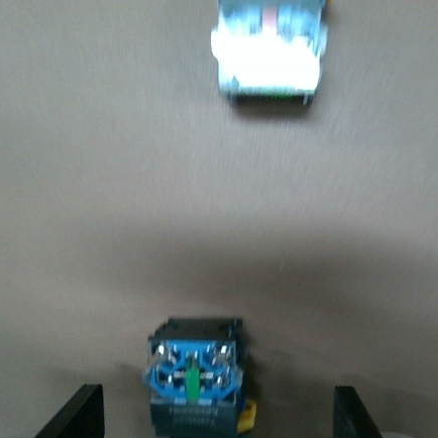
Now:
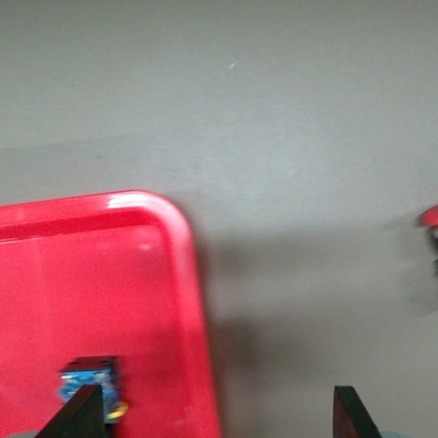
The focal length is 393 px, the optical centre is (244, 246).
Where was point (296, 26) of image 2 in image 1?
out of view
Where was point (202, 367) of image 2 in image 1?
out of view
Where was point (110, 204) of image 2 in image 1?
out of view
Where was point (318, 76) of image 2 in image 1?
out of view
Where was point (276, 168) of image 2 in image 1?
out of view
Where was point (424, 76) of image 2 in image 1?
out of view
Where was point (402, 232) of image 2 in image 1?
out of view
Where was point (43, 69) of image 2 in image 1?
out of view
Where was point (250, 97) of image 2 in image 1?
out of view
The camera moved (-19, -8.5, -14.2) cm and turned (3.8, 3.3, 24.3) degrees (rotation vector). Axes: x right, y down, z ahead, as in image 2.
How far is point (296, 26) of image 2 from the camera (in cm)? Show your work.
In image 1: out of view, so can't triangulate
Depth by eye ≈ 27.4 cm
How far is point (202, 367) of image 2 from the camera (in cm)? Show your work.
In image 1: out of view, so can't triangulate
Depth by eye ≈ 26.9 cm
